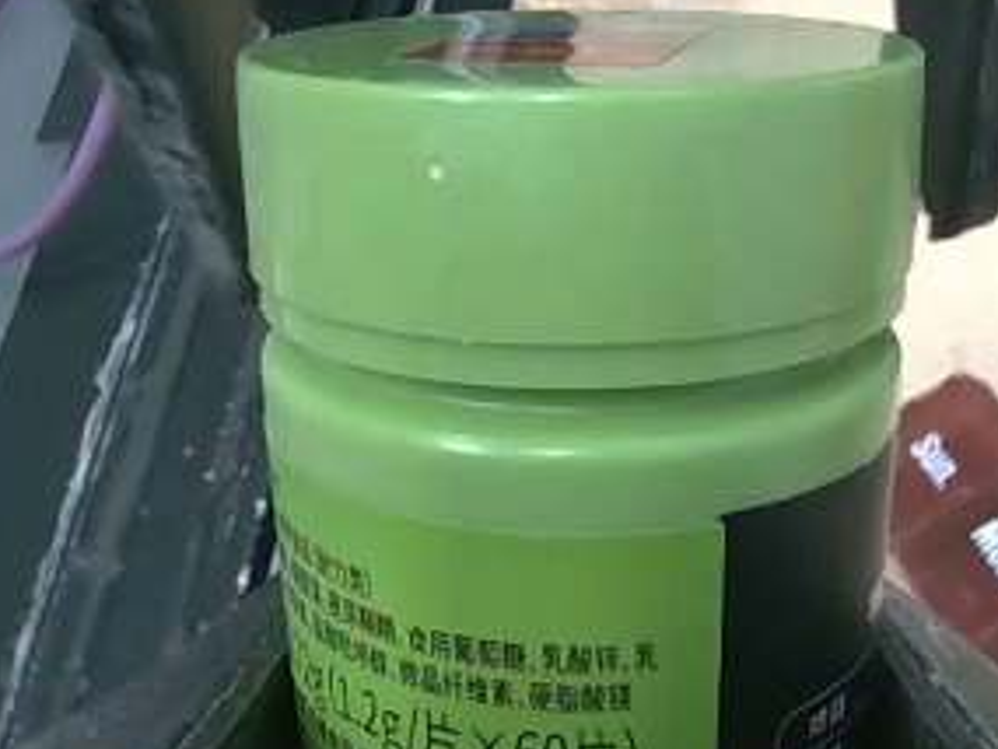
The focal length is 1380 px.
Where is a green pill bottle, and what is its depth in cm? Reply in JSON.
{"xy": [586, 260], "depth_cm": 8.1}
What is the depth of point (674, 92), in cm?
8.0
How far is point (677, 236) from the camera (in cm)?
8.2
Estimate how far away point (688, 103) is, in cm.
8.0
